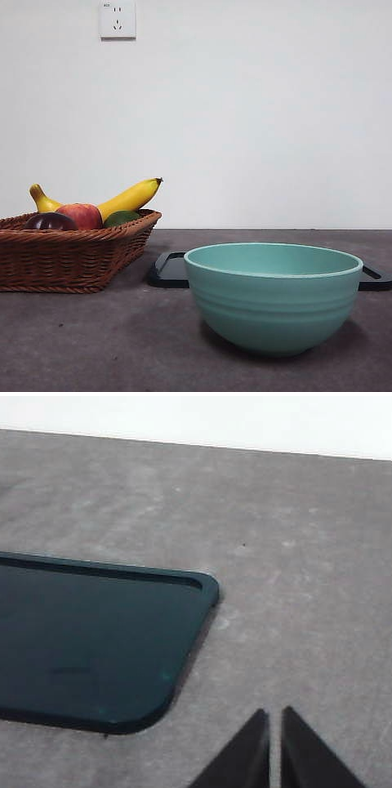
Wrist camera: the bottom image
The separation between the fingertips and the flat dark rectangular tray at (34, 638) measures 26.0 cm.
